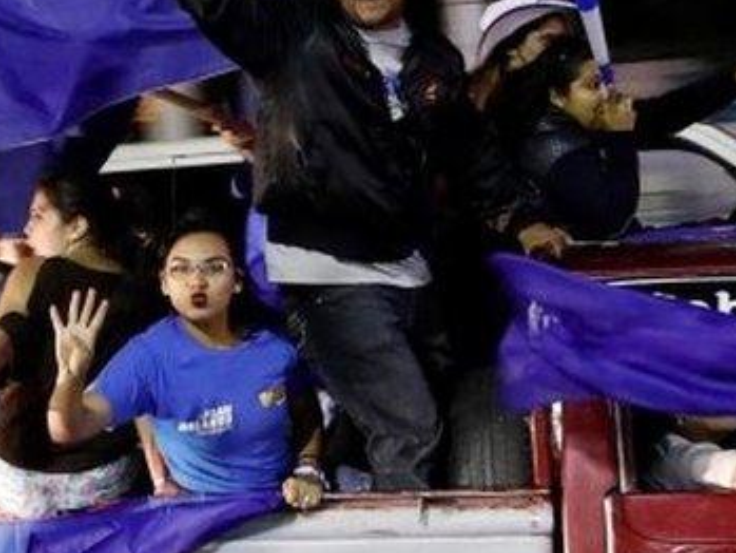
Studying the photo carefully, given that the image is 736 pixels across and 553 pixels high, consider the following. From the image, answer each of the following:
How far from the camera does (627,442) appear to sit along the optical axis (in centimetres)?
418

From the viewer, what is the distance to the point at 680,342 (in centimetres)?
395

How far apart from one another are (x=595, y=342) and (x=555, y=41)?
4.54ft

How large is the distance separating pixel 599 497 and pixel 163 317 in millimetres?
1507

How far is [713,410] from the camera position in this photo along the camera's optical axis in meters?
3.94

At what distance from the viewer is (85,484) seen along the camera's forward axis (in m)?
4.69

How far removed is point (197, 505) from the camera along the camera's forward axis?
4329 mm

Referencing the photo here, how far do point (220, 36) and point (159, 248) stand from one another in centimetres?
136

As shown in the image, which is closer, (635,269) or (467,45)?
(635,269)

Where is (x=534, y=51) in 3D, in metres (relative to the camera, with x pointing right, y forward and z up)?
(0.47, 5.15, 0.64)

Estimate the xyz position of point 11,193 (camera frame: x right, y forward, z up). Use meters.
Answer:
(-1.09, 5.42, 0.26)

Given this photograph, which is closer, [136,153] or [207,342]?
[207,342]

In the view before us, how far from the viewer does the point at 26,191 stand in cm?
539

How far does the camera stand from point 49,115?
183 inches

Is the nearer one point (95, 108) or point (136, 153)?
point (95, 108)

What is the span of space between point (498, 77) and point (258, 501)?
1575 mm

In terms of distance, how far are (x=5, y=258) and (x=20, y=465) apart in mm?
1773

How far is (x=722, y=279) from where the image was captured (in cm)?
428

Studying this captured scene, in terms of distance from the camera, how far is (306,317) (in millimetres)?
4646

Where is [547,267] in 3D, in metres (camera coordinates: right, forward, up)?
(0.41, 4.11, 0.02)

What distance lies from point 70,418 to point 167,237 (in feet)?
2.97
